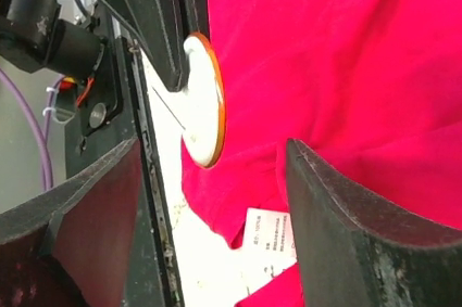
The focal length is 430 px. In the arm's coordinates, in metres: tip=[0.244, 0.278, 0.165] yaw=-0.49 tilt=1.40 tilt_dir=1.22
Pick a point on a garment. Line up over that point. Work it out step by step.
Garment: pixel (404, 48)
Going straight down, the gripper lands at: (211, 150)
Error right in the picture ~ 0.037 m
Error up in the picture ~ 0.100 m
Picture right, in the arm's axes = (cos(yaw), sin(yaw)) = (cos(-0.49), sin(-0.49)) = (0.882, -0.471)
Picture up, in the arm's axes = (-sin(yaw), cos(yaw)) = (0.471, 0.882)
Move = error right * picture right + error up * picture up = 0.037 * (0.882, -0.471) + 0.100 * (0.471, 0.882) = (0.080, 0.071) m
Target = tip + move = (0.244, 0.278) + (0.080, 0.071) = (0.324, 0.349) m
Length of the move = sqrt(0.080**2 + 0.071**2) = 0.107 m
Lined up already (within 0.02 m)? 0.107 >= 0.02, so no
